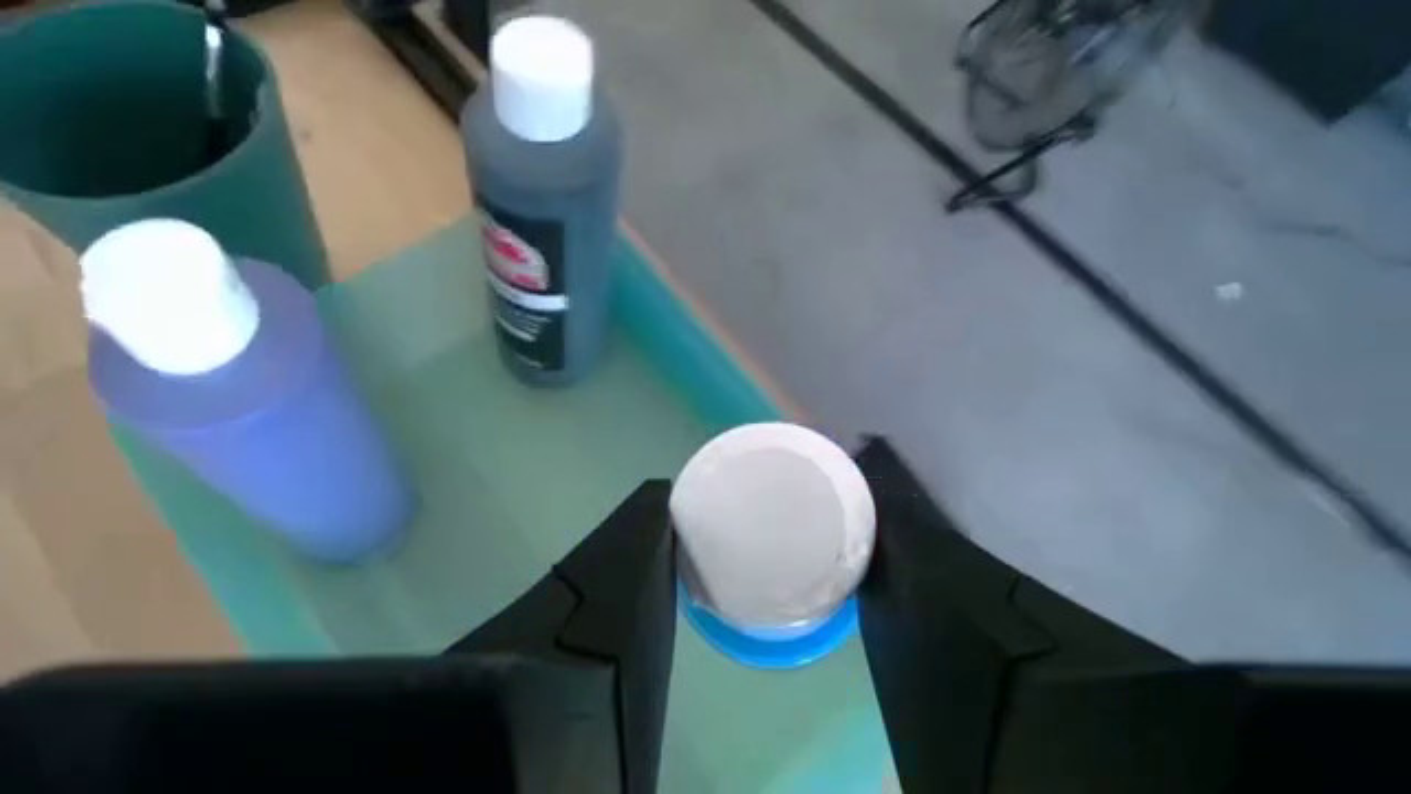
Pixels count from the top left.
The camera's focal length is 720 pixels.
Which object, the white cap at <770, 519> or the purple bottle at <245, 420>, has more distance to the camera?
The purple bottle is further away.
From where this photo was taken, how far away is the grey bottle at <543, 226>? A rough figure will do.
Depth: 225 millimetres.
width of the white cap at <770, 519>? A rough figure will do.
Just about 24 millimetres.
